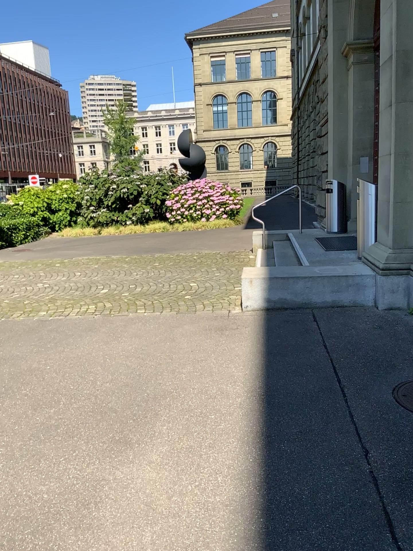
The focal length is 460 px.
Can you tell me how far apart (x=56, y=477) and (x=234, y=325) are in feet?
9.04

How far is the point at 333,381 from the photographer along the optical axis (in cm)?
341

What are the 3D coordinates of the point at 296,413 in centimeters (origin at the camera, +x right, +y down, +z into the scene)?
(60, 94, 300)

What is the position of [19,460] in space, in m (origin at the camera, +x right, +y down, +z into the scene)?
(-1.08, 1.11, 2.66)

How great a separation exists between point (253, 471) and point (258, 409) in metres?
0.68

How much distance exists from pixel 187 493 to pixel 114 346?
2.30 metres

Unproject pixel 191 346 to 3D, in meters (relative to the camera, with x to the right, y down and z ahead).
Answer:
(-0.13, 0.73, 4.36)

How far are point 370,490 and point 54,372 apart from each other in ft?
8.77

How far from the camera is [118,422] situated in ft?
9.99

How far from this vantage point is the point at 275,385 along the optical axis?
11.2ft

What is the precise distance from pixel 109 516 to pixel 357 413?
1643 millimetres

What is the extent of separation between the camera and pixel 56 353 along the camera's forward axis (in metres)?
4.32

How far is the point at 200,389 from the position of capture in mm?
3465

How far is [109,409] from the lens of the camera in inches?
127

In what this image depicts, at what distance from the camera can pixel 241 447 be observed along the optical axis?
106 inches

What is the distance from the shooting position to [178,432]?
289 centimetres

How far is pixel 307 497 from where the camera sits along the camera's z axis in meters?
2.21
